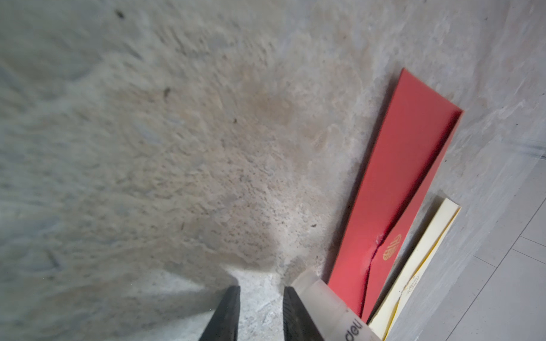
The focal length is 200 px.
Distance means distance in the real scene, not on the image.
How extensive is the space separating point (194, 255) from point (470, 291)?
0.840m

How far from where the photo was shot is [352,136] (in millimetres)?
103

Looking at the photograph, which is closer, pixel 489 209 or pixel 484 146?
pixel 484 146

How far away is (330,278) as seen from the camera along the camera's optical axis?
0.133 m

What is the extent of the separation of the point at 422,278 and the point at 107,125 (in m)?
0.422

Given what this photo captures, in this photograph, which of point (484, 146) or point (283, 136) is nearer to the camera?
point (283, 136)

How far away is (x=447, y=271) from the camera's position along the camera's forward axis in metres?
0.421

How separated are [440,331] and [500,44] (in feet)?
2.493

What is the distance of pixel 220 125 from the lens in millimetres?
64

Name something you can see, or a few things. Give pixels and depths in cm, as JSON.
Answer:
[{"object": "marbled grey-beige tabletop", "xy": [171, 146], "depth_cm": 5.7}]

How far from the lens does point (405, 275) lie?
0.766 feet

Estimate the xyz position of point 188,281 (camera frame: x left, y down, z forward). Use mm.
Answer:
(34, 41, 76)

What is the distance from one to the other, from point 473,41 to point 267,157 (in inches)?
6.22

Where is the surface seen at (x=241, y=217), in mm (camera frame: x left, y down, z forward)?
(13, 18, 80)

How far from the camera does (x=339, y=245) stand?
5.23 inches

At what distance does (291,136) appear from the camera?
3.19 inches

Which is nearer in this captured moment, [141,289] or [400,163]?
[141,289]

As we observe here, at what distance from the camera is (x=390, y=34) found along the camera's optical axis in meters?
0.094
